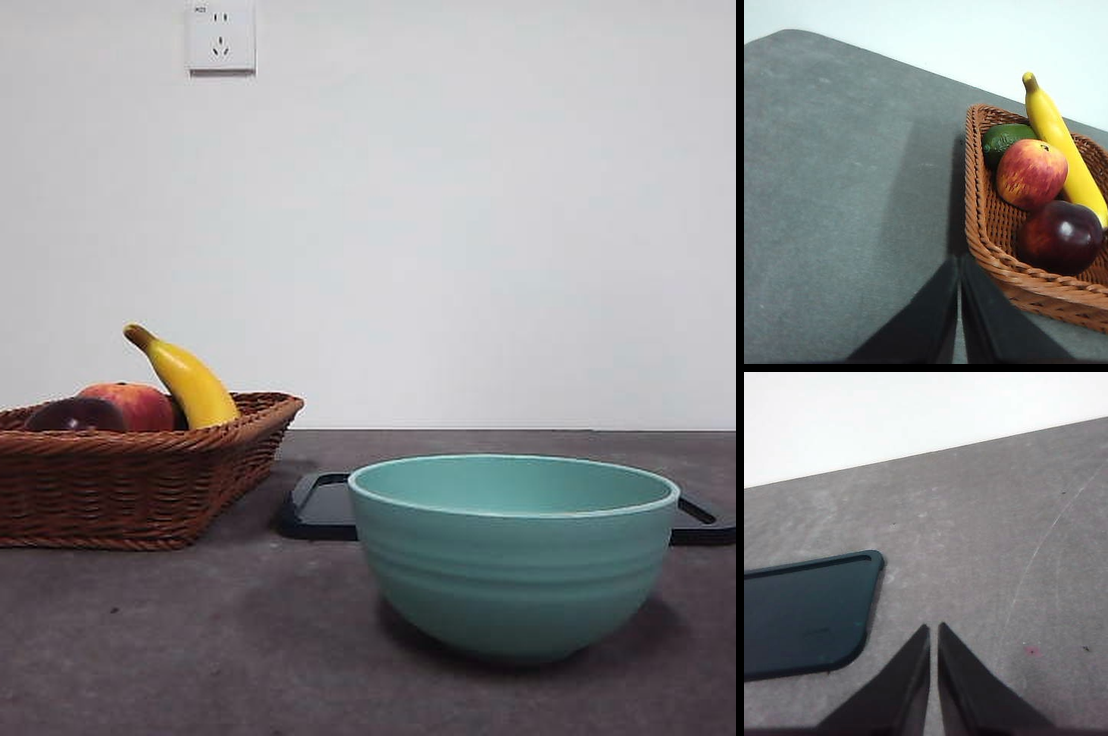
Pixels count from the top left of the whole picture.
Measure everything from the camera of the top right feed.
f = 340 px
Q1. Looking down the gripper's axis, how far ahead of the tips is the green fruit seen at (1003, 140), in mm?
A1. The forward distance from the fingertips along the gripper's pointing direction to the green fruit seen at (1003, 140) is 278 mm.

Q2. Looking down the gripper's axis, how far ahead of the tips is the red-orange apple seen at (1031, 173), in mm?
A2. The forward distance from the fingertips along the gripper's pointing direction to the red-orange apple seen at (1031, 173) is 209 mm.

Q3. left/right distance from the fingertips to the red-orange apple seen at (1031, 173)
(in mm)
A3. Measured sideways from the fingers, the position of the red-orange apple seen at (1031, 173) is 68 mm right.

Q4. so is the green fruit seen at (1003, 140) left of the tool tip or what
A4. nope

